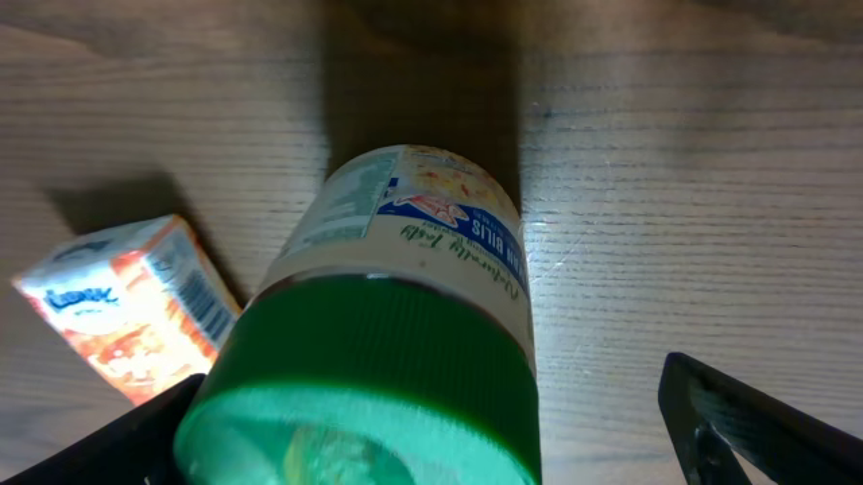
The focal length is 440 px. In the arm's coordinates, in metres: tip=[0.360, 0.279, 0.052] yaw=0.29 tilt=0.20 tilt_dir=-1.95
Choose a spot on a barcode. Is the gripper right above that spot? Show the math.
Barcode: at (198, 301)
Where the gripper would land: (451, 242)
Error right in the picture ≈ -0.087 m
Error up in the picture ≈ -0.021 m
Picture right, in the arm's axes = (cos(yaw), sin(yaw)) = (cos(0.29), sin(0.29)) = (0.958, 0.286)
Picture up, in the arm's axes = (-sin(yaw), cos(yaw)) = (-0.286, 0.958)
Move = error right × picture right + error up × picture up = -0.087 × (0.958, 0.286) + (-0.021) × (-0.286, 0.958) = (-0.077, -0.045) m
Goal = tip + move = (0.360, 0.279) + (-0.077, -0.045) = (0.283, 0.234) m
Length of the move = √((-0.077)² + (-0.045)²) = 0.089 m
Lined up (within 0.02 m)? 0.089 ≥ 0.02, so no
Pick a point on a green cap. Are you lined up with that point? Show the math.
Green cap: at (370, 385)
Where the gripper would land: (451, 242)
Error right in the picture ≈ -0.005 m
Error up in the picture ≈ 0.030 m (as if seen from straight overhead; perspective puts the point's pixel below the landing spot)
Picture right, in the arm's axes = (cos(yaw), sin(yaw)) = (cos(0.29), sin(0.29)) = (0.958, 0.286)
Picture up, in the arm's axes = (-sin(yaw), cos(yaw)) = (-0.286, 0.958)
Move = error right × picture right + error up × picture up = -0.005 × (0.958, 0.286) + 0.030 × (-0.286, 0.958) = (-0.013, 0.027) m
Goal = tip + move = (0.360, 0.279) + (-0.013, 0.027) = (0.347, 0.306) m
Length of the move = √((-0.013)² + 0.027²) = 0.030 m
Lined up (within 0.02 m)? 0.030 ≥ 0.02, so no
